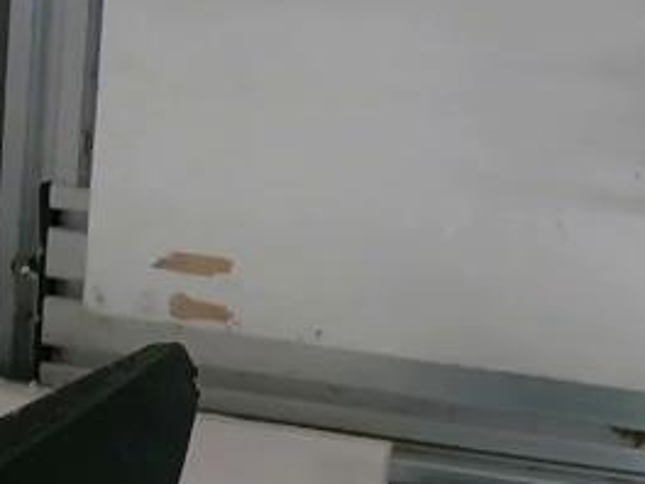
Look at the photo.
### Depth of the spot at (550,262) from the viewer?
around 361 millimetres

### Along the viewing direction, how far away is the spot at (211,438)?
around 399 millimetres

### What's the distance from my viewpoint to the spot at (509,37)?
around 353 millimetres

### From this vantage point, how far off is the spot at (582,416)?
around 367 millimetres

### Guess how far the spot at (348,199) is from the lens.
around 378 millimetres

